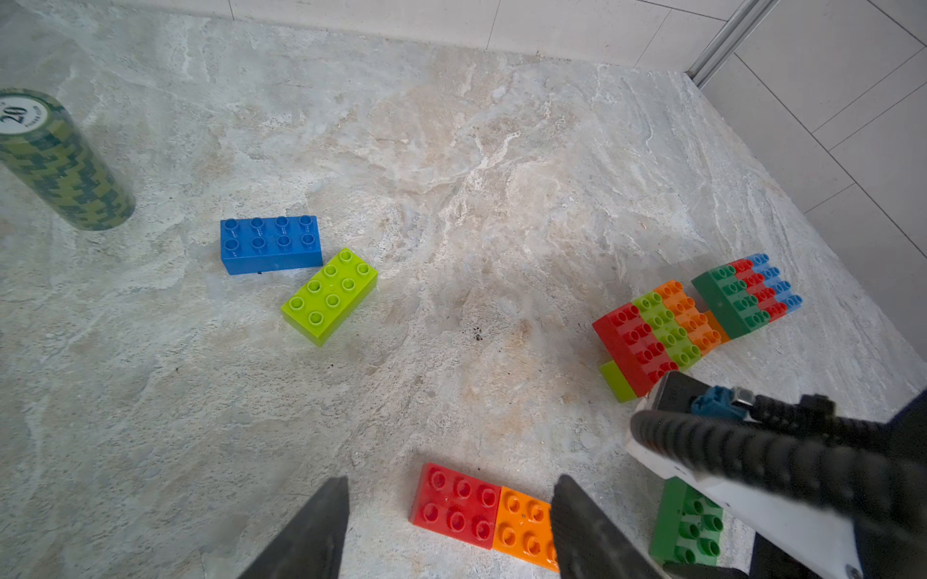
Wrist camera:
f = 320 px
> If the image were rotated 90 degrees counterclockwise, would the blue brick @ (272,244) be above or below the glossy orange brick @ (523,539)?
below
> Suppose the planner mirrors the frame horizontally. Which side, left or right, holds the blue brick @ (272,244)?
right
